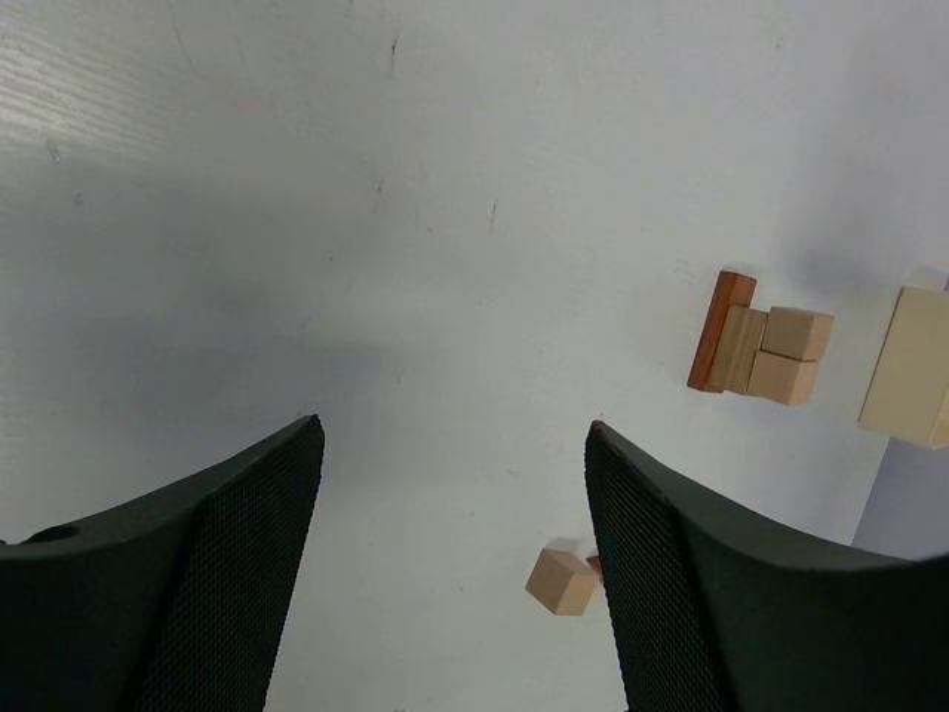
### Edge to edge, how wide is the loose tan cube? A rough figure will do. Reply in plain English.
It's about 40 millimetres across.

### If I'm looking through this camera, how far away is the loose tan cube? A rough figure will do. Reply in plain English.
367 millimetres or so.

